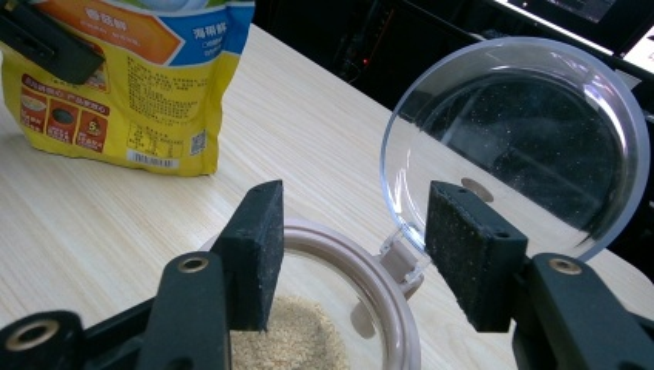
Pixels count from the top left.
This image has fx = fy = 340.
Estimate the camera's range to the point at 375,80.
215.3 centimeters

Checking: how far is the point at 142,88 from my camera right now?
20.7 centimeters

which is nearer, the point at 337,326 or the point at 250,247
the point at 250,247

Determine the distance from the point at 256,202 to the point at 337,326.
15.3 centimeters

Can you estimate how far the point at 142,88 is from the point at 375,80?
208.4 centimeters

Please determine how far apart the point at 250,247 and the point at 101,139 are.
21.2 centimeters

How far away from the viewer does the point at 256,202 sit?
8.8 centimeters

